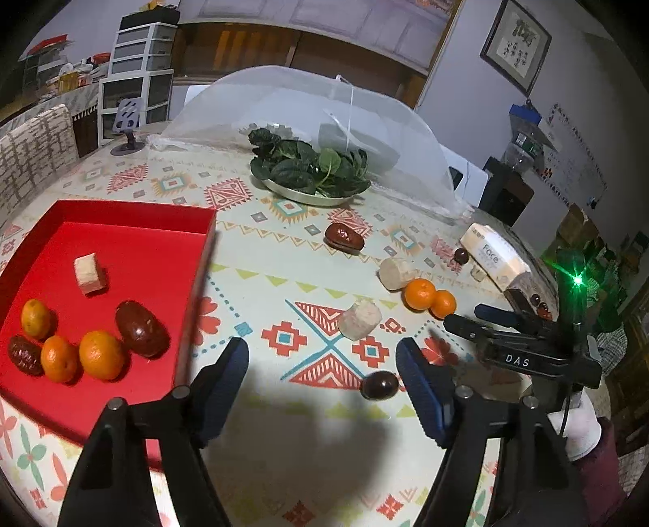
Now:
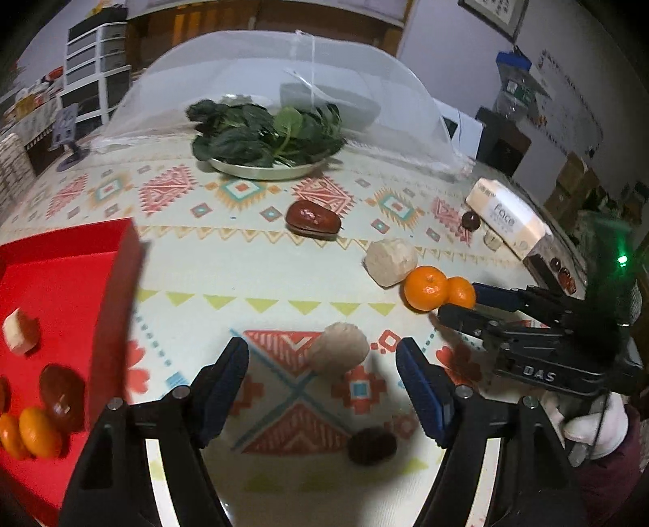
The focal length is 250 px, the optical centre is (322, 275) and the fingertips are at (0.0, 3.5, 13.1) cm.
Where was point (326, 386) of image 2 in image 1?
[349, 345]
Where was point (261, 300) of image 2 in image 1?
[306, 285]
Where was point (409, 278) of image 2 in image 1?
[408, 286]
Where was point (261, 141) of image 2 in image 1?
[308, 173]
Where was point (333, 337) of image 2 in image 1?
[354, 316]
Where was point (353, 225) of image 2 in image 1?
[370, 247]
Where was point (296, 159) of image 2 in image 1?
[332, 192]
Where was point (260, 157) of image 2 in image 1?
[306, 185]
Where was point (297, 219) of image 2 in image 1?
[335, 235]
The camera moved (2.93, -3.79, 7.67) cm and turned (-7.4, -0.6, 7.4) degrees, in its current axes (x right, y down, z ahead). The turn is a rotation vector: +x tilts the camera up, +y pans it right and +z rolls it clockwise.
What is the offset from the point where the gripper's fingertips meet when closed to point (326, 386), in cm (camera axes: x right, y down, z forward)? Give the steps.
In image 1: (349, 345)
Lens distortion: small
Without the rotation = (349, 345) rotated by (7.4, 0.6, -7.4) degrees = (357, 307)
Shift in y = 307 − 386 = -79 px
Pixels from centre = 307 − 275 = 32 px
Depth = (focal length × move down − pixels from centre × move ahead) / shift = (250 × (-3.79) − 32 × 7.67) / (-79) = (-947.5 − 245.44) / (-79) = -1192.94 / (-79) = 15.1 cm
Right of the camera ≈ 0.2 cm
Down from the camera ≈ 7.3 cm
Offset = (right, down, depth) − fingertips = (0.2, 7.3, 15.1) − (0.0, 3.5, 13.1) = (0.2, 3.8, 2.0) cm
If I closed now, would that point be between the fingertips? no
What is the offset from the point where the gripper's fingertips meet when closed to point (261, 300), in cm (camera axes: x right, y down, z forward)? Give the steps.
In image 1: (306, 285)
Lens distortion: small
Without the rotation = (306, 285) rotated by (7.4, 0.6, -7.4) degrees = (308, 255)
Shift in x = 308 − 261 = 47 px
Pixels from centre = 308 − 322 = -14 px
Depth = (focal length × move right − pixels from centre × move ahead) / shift = (250 × 2.93 − (-14) × 7.67) / 47 = (732.5 − (-107.38)) / 47 = 839.88 / 47 = 17.9 cm
Right of the camera ≈ -4.5 cm
Down from the camera ≈ 1.9 cm
Offset = (right, down, depth) − fingertips = (-4.5, 1.9, 17.9) − (0.0, 3.5, 13.1) = (-4.5, -1.6, 4.8) cm
If I closed now, would that point be between the fingertips? no
